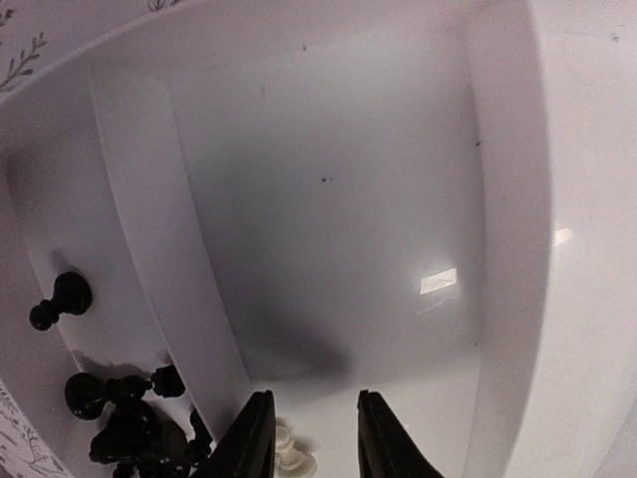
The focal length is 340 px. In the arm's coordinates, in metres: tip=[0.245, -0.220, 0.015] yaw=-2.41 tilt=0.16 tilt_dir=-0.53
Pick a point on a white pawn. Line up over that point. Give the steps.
White pawn: at (295, 463)
Where the gripper would land: (317, 392)
Error right in the picture: about -0.009 m
Error up in the picture: about -0.038 m
Picture right, in the arm's axes = (cos(yaw), sin(yaw)) = (cos(-2.41), sin(-2.41)) = (-0.744, -0.668)
Picture up, in the arm's axes = (-sin(yaw), cos(yaw)) = (0.668, -0.744)
Move = error right * picture right + error up * picture up = -0.009 * (-0.744, -0.668) + (-0.038) * (0.668, -0.744) = (-0.019, 0.034) m
Goal = tip + move = (0.245, -0.220) + (-0.019, 0.034) = (0.226, -0.186) m
Length of the move = sqrt((-0.019)^2 + 0.034^2) = 0.039 m
Already lined up (within 0.02 m)? 0.039 >= 0.02, so no
